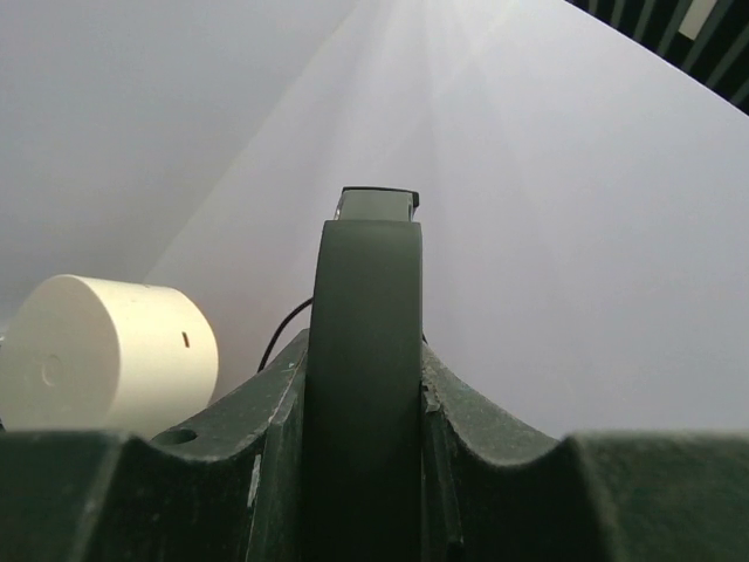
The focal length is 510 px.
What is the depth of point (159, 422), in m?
0.65
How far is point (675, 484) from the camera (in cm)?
3.2
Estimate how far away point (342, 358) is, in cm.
10.6
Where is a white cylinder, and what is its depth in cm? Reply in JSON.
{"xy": [108, 350], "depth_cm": 59.2}
